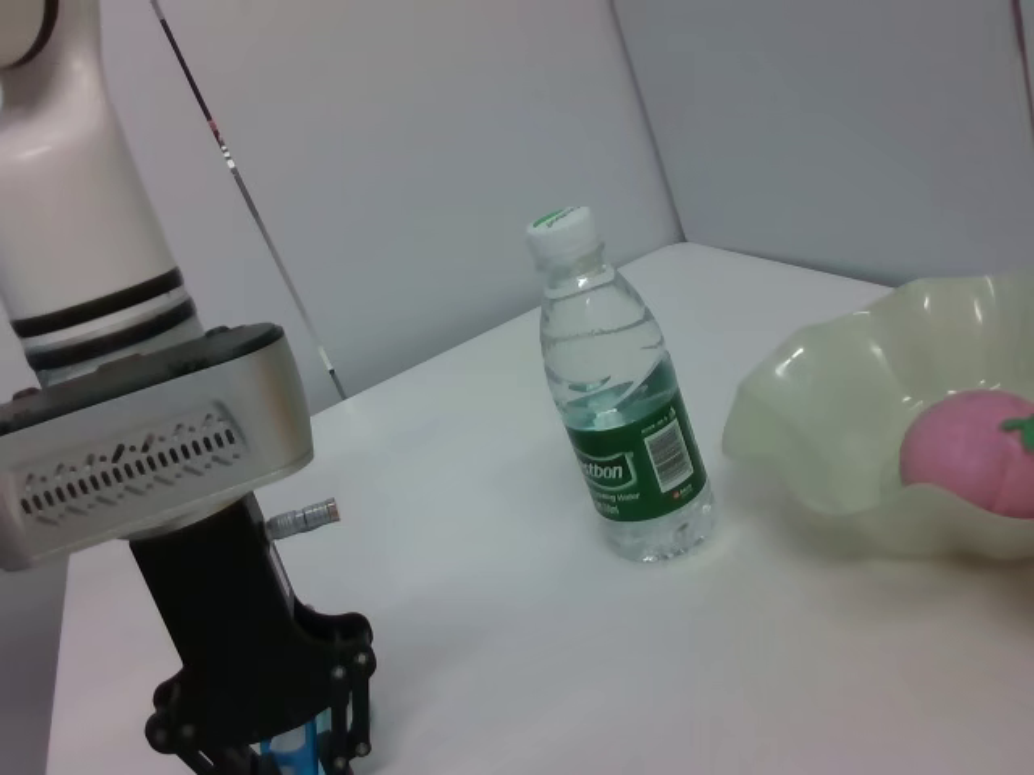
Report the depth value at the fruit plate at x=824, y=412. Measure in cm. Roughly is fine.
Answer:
About 52 centimeters
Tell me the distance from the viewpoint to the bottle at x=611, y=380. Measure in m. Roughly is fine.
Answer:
About 0.45 meters
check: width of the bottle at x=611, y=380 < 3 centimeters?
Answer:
No
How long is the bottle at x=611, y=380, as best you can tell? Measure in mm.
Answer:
About 183 millimeters
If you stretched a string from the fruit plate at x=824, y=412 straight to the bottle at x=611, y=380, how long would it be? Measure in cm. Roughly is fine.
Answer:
About 14 centimeters
